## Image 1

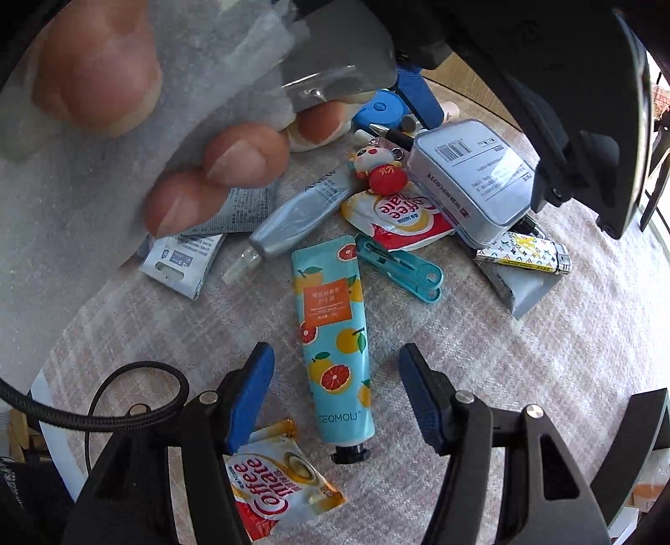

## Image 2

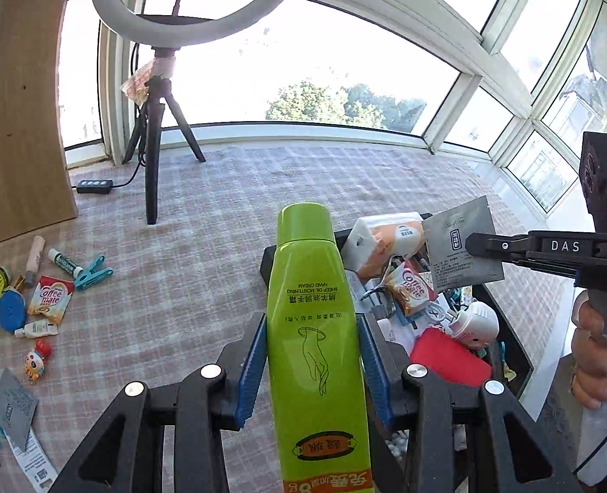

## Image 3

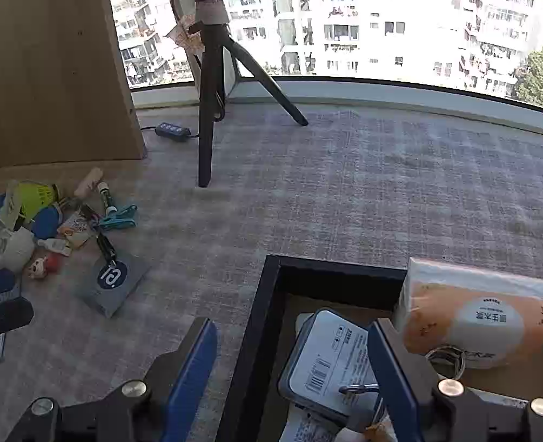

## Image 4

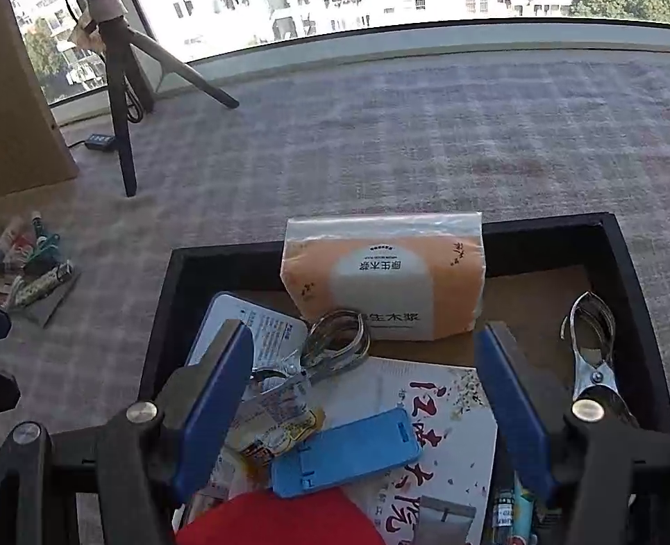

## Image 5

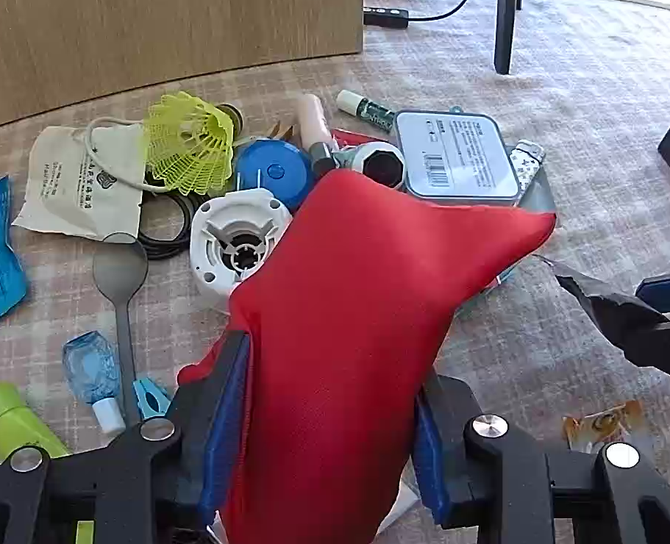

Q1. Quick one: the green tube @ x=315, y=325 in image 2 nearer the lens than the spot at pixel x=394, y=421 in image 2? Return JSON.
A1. {"answer": false}

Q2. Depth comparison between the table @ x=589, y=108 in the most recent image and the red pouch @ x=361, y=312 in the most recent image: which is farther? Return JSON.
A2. {"answer": "table"}

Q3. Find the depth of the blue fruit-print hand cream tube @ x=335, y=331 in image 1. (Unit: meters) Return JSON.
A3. {"answer_m": 0.114}

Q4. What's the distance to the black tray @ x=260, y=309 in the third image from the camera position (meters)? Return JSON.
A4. {"answer_m": 0.235}

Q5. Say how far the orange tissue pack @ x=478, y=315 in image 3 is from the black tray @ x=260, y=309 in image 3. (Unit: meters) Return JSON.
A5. {"answer_m": 0.149}

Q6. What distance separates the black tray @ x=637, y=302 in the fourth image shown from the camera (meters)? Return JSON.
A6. {"answer_m": 0.212}

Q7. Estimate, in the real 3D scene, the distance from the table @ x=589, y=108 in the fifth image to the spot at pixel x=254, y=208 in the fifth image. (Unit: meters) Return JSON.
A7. {"answer_m": 0.313}

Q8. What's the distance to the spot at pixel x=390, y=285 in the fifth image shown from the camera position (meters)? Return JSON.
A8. {"answer_m": 0.098}

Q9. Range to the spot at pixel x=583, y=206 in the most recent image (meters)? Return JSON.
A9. {"answer_m": 0.279}

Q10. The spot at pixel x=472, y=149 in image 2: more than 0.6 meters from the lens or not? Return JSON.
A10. {"answer": true}

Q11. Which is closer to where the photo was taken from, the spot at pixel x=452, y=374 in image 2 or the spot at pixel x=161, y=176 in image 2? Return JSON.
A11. {"answer": "spot at pixel x=452, y=374 in image 2"}

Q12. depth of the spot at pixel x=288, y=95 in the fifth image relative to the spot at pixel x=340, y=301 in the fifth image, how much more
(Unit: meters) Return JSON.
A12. {"answer_m": 0.213}

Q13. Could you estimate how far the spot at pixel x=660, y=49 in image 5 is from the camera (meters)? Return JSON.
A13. {"answer_m": 0.415}

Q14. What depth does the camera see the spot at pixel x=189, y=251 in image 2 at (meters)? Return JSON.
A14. {"answer_m": 0.301}

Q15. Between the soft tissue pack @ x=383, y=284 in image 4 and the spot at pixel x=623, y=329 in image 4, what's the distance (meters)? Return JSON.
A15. {"answer_m": 0.154}

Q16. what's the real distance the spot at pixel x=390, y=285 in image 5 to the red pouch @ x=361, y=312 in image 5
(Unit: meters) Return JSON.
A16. {"answer_m": 0.009}

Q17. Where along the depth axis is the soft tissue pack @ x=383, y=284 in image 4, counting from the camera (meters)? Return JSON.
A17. {"answer_m": 0.220}

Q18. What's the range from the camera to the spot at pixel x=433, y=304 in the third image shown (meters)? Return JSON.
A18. {"answer_m": 0.174}

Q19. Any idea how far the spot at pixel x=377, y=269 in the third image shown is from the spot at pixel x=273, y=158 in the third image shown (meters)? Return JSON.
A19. {"answer_m": 0.216}

